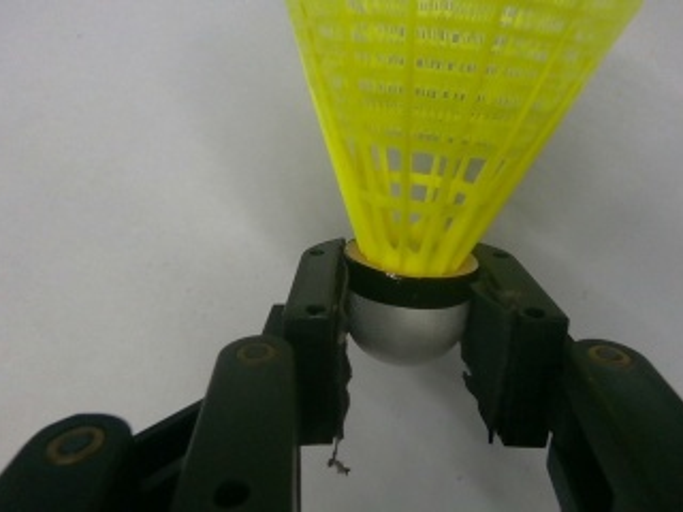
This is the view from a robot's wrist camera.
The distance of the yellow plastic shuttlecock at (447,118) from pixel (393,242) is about 2.2 cm.
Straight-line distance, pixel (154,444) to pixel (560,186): 11.9 cm.
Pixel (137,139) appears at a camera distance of 13.6 cm.
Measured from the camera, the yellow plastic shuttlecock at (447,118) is 6.0 cm away.
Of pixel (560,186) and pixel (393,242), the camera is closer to pixel (393,242).
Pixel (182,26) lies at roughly 13.5 cm from the camera.
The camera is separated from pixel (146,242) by 13.7 cm.
